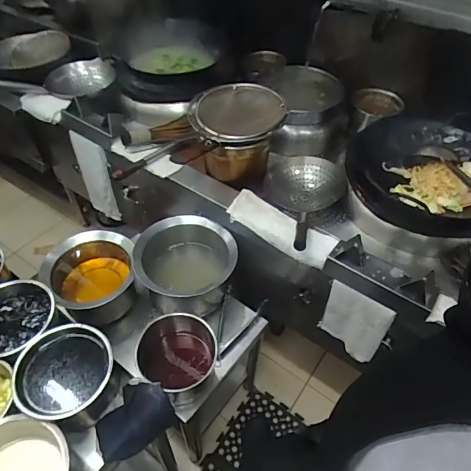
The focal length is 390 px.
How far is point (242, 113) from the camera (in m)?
1.069
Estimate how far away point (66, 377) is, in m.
0.623
